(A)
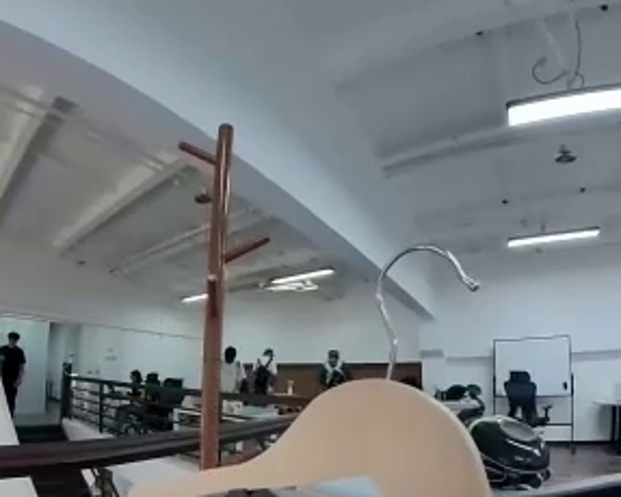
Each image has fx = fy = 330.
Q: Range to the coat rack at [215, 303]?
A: ~54cm
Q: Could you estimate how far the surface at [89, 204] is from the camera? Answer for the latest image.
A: ~418cm
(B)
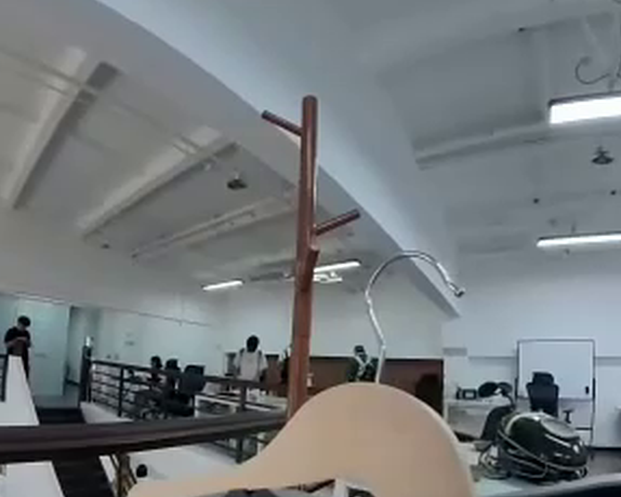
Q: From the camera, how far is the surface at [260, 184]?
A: ~439cm
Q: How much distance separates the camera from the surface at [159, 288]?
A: ~603cm
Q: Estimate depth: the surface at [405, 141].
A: ~349cm
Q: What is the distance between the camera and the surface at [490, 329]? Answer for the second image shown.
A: ~512cm
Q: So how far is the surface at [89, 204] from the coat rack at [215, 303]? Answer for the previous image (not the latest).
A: ~477cm
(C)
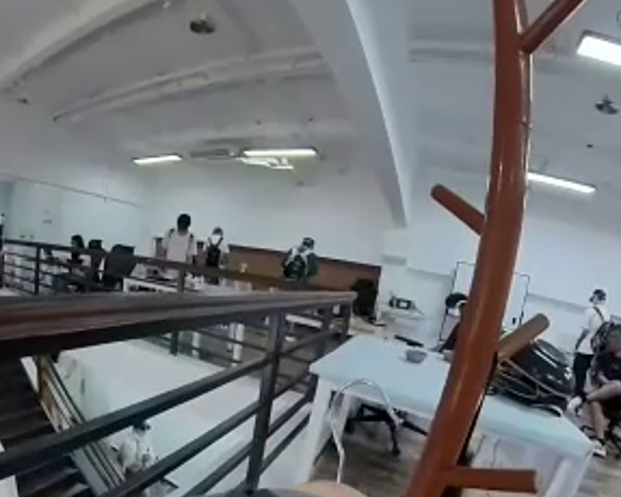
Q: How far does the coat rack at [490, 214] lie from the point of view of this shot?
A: ~27cm
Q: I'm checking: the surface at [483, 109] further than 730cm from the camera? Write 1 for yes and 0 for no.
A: 0
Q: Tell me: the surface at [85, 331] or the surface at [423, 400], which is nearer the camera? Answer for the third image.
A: the surface at [85, 331]
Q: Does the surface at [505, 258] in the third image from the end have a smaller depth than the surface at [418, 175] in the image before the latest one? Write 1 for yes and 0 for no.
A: 0
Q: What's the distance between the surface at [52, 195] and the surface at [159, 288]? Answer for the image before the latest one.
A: ~267cm
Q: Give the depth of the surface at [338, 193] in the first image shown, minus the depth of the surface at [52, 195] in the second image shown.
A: -175cm
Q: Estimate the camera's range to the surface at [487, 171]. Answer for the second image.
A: ~386cm
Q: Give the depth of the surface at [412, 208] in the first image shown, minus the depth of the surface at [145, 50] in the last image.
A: 109cm
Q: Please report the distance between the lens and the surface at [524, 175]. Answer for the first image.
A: ~394cm
